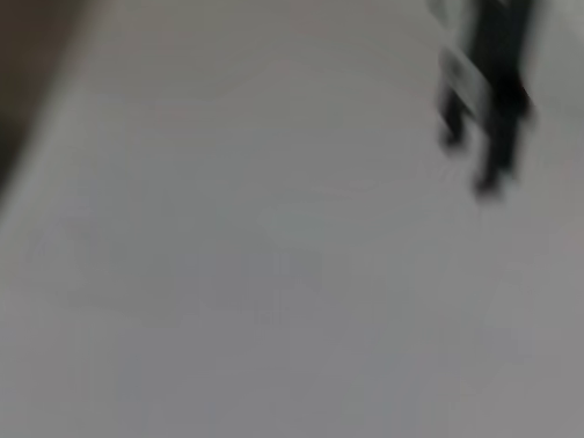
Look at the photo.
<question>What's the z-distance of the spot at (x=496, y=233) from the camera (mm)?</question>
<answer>Close to 451 mm.</answer>
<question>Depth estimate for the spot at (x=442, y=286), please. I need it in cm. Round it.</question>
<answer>About 43 cm.</answer>
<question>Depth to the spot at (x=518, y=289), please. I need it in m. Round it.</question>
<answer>0.45 m or so.</answer>
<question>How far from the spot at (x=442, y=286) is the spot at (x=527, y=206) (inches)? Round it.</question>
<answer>About 4 in apart.</answer>
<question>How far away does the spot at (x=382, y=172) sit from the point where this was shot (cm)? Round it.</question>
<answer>The spot at (x=382, y=172) sits about 42 cm away.</answer>
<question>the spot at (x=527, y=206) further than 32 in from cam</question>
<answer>no</answer>
